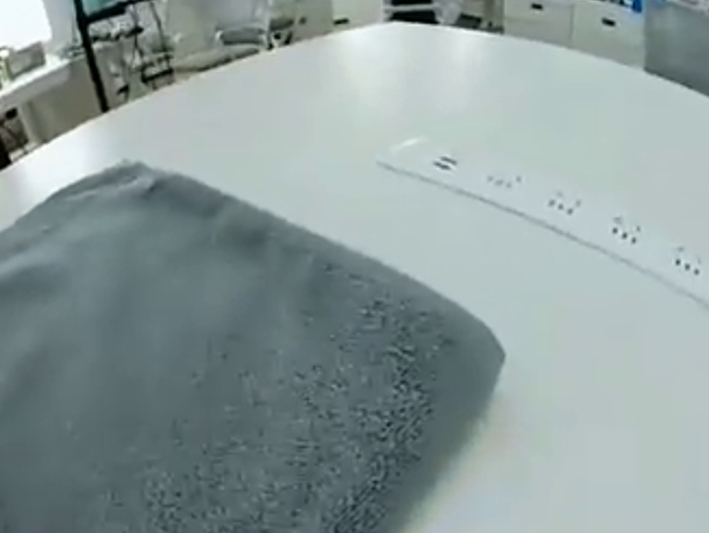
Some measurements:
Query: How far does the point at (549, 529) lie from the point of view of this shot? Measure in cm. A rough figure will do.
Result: About 12cm from the camera.
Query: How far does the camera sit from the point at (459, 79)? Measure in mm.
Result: It's roughly 489mm from the lens.
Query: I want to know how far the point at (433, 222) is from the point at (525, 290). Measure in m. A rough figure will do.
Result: It comes to 0.07m.
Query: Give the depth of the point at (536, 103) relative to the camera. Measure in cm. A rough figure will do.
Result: Around 42cm.
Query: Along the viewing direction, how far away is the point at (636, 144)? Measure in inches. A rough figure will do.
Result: Roughly 14in.
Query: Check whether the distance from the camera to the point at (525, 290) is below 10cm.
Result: No
